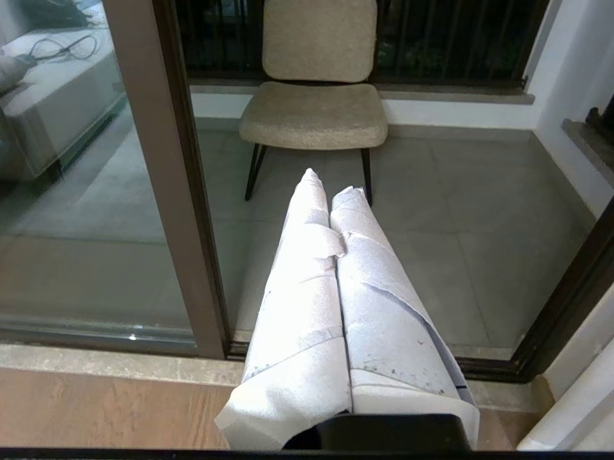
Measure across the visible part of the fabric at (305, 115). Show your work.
Actual size ≈ 61.9 cm
Endpoints: (243, 114), (385, 117)
Apparent size = √((385 - 243)² + (117 - 114)²) = 142 px
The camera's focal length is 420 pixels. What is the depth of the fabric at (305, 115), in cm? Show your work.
Depth = focal length × actual size / apparent size = 420 × 61.9 / 142 = 183.1 cm
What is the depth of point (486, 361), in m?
1.317
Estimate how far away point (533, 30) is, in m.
2.017
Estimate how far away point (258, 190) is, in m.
1.973
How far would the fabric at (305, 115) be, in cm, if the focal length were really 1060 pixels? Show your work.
Depth = focal length × actual size / apparent size = 1060 × 61.9 / 142 = 462.1 cm
